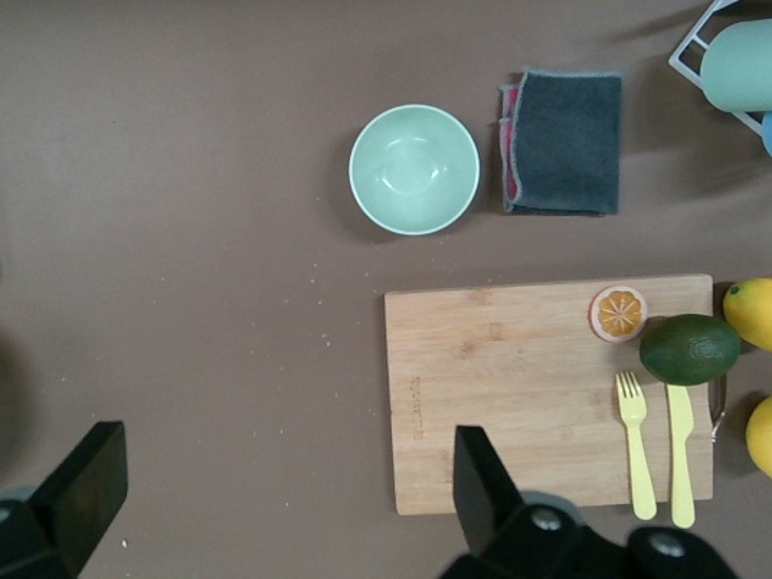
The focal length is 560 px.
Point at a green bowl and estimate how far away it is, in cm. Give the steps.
Location: (414, 170)
Opposite edges: (349, 169), (480, 169)
Span in pixels = 480 − 349 = 131 px
Actual span ≈ 12.3 cm
Distance = focal length × actual span / span in pixels = 560 × 12.3 / 131 = 52.6 cm
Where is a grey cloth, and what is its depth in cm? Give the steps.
Location: (562, 143)
Opposite edges: (557, 213), (560, 72)
Span in pixels = √((560 − 557)² + (213 − 72)²) = 141 px
Actual span ≈ 14.0 cm
Distance = focal length × actual span / span in pixels = 560 × 14.0 / 141 = 55.6 cm
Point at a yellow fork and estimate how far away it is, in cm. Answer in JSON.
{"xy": [634, 441], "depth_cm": 56.8}
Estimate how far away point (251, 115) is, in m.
0.57
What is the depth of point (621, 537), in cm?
59.2
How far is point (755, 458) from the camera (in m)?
0.56
